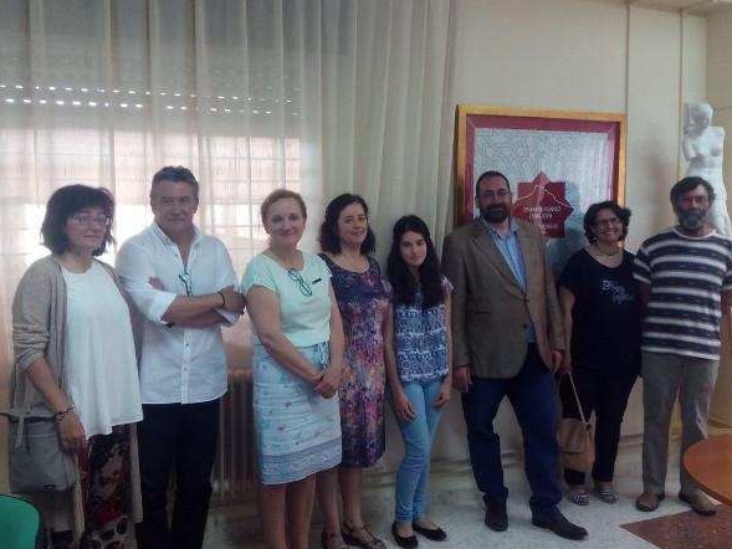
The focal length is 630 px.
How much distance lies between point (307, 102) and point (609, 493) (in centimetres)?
229

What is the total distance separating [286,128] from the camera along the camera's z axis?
8.60 feet

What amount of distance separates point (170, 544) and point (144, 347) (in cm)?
70

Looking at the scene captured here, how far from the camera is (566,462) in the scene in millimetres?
2976

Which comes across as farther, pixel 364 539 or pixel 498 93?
pixel 498 93

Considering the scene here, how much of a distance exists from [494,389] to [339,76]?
149 cm

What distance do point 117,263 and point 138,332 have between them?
235 millimetres

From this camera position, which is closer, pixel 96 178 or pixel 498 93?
pixel 96 178

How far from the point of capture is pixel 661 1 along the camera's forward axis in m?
3.29

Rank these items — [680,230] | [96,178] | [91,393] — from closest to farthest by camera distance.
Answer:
1. [91,393]
2. [96,178]
3. [680,230]

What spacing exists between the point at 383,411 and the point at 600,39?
222cm

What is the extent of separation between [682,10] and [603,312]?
178cm

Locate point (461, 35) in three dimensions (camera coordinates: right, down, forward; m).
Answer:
(0.44, -1.11, 2.94)

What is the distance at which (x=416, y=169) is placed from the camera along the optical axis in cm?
283

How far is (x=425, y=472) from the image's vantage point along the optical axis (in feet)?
8.69

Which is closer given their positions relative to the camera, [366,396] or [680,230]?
[366,396]

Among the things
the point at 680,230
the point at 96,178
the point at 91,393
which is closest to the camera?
the point at 91,393

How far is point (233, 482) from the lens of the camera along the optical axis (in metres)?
2.57

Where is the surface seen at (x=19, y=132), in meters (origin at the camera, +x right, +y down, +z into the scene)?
(-1.25, -0.51, 2.28)

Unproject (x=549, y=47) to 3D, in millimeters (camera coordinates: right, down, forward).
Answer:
(917, -1130, 3152)

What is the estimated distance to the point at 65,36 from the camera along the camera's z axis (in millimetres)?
2315

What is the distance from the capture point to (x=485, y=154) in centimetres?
303

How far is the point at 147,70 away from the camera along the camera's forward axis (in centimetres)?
243
